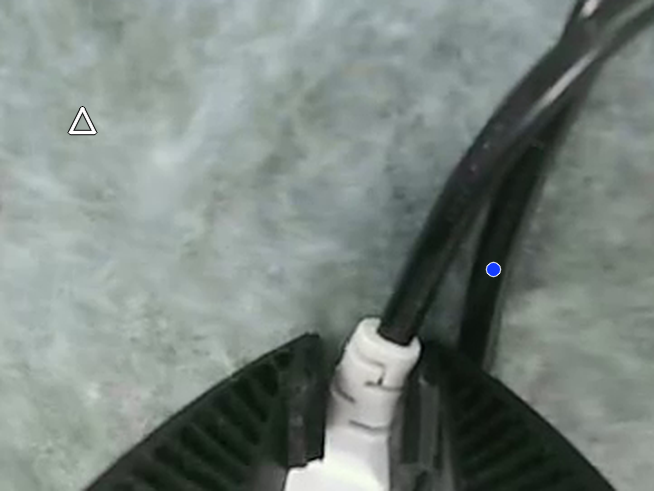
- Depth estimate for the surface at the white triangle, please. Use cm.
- 10.6 centimetres
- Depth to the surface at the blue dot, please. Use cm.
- 10.4 centimetres
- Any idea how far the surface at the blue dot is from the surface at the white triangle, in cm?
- 5.6 centimetres
